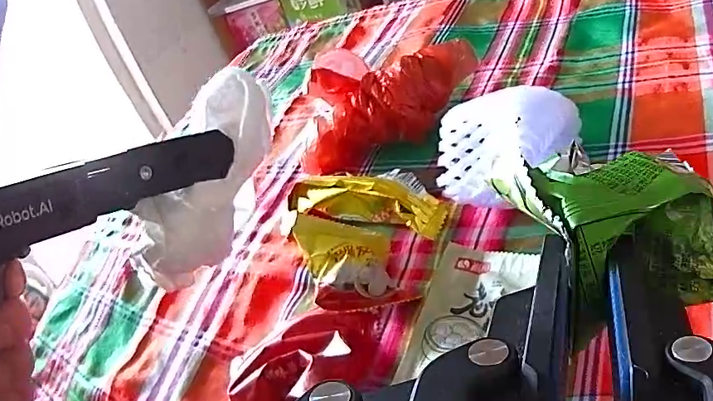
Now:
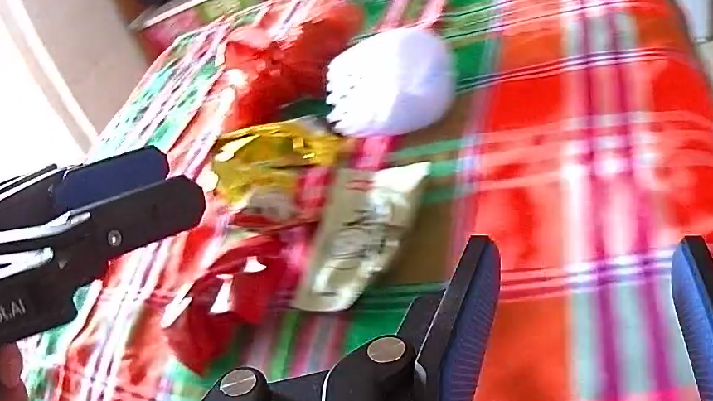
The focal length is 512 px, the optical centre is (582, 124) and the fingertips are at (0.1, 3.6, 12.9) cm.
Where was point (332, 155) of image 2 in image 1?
[434, 223]
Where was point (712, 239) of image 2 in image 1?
out of view
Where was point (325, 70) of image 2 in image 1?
[434, 121]
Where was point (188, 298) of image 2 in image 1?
[259, 369]
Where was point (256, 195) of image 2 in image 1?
[346, 268]
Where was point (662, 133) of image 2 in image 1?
out of view
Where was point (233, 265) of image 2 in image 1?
[313, 339]
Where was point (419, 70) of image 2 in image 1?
[546, 139]
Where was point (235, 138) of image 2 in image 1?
[321, 186]
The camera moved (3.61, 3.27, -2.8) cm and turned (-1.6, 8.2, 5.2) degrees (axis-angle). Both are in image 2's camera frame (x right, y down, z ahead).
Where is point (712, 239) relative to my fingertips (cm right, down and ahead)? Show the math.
Match in image 1: out of view, so can't triangulate
Depth ≈ 19.5 cm
Right of the camera ≈ 5.2 cm
Down from the camera ≈ 4.5 cm
From the fingertips = (right, down, depth) - fingertips = (5.2, 4.5, 19.5) - (0.1, 3.6, 12.9) = (5.1, 0.9, 6.6) cm
If I closed now, would that point be between the fingertips? no
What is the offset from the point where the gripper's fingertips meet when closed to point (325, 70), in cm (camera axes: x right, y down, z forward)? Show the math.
Match in image 1: (434, 121)
Lens distortion: too large to triangulate
Depth ≈ 31.2 cm
Right of the camera ≈ -17.3 cm
Down from the camera ≈ -3.7 cm
From the fingertips = (right, down, depth) - fingertips = (-17.3, -3.7, 31.2) - (0.1, 3.6, 12.9) = (-17.4, -7.3, 18.3) cm
If I closed now, would that point be between the fingertips? no
